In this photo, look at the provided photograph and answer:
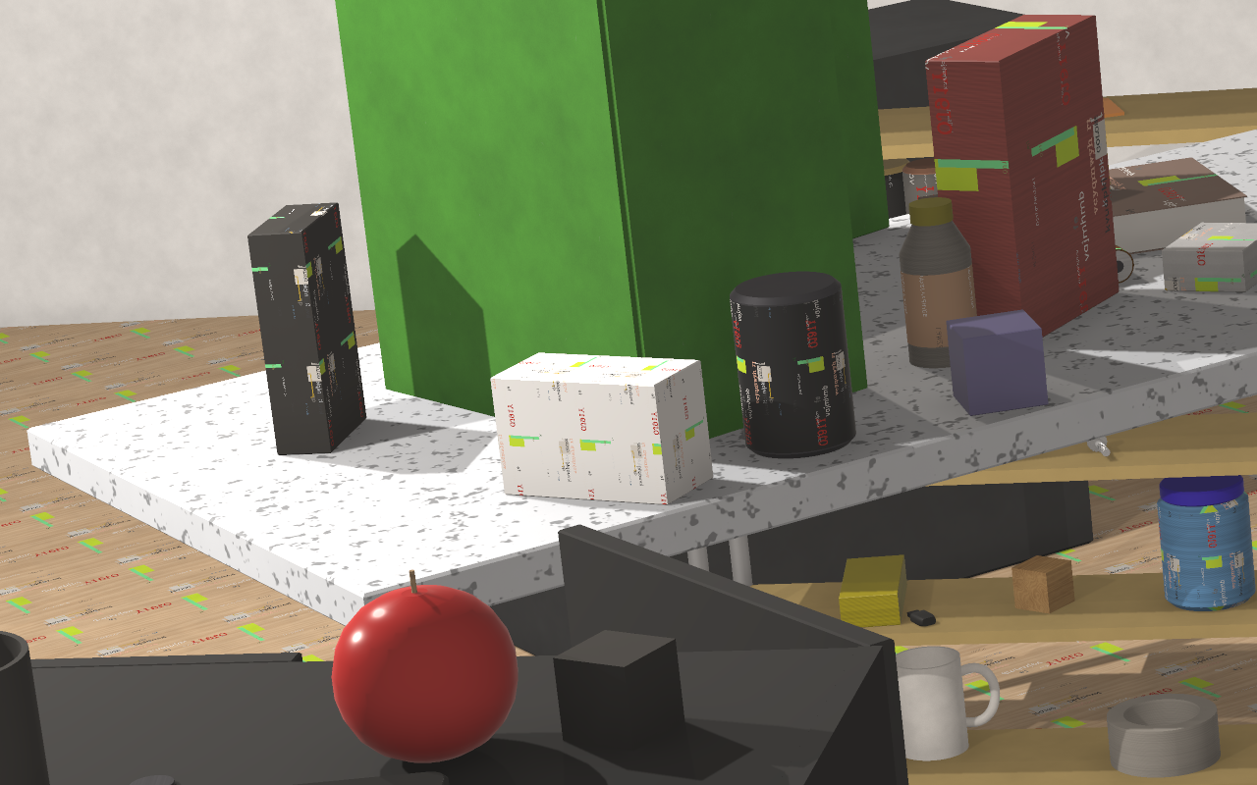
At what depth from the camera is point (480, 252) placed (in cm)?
311.8

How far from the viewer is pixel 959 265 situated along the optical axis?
3135 millimetres

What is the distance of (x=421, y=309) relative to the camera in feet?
10.488

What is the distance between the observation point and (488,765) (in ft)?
6.578

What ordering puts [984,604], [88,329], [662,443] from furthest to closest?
[88,329], [984,604], [662,443]

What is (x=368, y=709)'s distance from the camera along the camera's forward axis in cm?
198.6

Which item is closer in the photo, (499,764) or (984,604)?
(499,764)

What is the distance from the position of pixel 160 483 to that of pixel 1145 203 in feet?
2.652

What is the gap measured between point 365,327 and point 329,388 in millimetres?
3481

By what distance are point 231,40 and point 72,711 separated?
4.537 metres

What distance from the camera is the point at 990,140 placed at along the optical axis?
3.141 meters

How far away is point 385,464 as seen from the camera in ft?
10.070

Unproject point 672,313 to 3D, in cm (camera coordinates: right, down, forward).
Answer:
(2.9, -5.3, 300.6)

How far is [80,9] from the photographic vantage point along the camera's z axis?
666.3 cm

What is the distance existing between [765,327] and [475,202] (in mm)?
266

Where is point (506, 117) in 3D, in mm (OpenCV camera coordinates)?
(-83, -186, 3052)

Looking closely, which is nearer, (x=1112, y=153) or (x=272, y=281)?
(x=272, y=281)

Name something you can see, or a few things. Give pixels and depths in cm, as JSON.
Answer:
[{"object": "bottle", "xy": [934, 281], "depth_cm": 313.2}]
